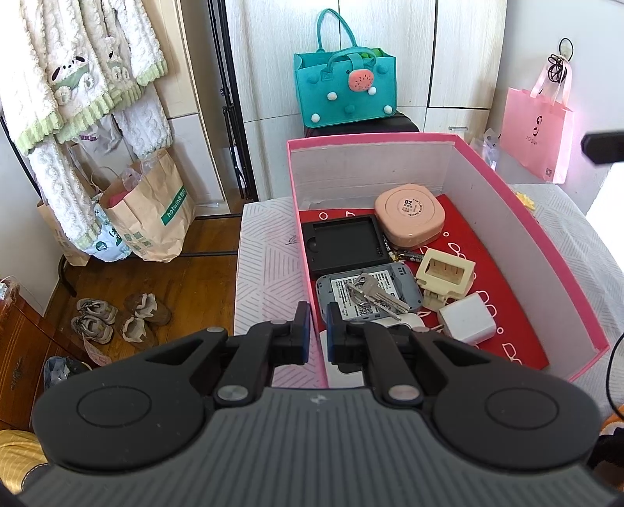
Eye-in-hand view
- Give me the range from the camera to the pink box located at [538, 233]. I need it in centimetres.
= 19.8
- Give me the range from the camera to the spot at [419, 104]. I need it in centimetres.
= 98.8
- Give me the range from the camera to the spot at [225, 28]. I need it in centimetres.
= 67.6
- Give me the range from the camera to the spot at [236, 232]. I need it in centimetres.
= 127.2
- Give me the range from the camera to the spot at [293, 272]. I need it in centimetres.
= 29.5
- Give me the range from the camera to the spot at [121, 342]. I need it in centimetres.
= 89.4
